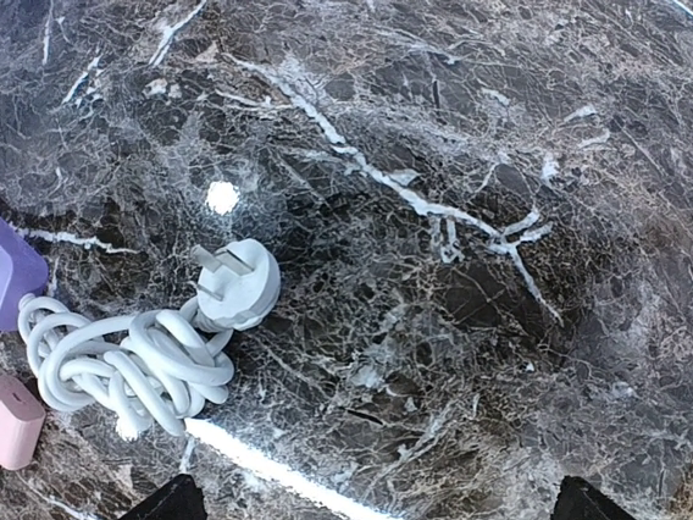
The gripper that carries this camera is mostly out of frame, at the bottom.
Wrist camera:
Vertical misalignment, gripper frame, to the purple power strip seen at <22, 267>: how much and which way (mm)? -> Up by 25 millimetres.
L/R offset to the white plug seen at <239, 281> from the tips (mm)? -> Left by 52 millimetres.
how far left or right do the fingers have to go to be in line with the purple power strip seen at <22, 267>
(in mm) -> Left by 200 millimetres.
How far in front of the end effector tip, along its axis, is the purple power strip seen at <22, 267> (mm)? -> 101 millimetres.
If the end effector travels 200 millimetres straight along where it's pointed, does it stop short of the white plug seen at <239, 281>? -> No.
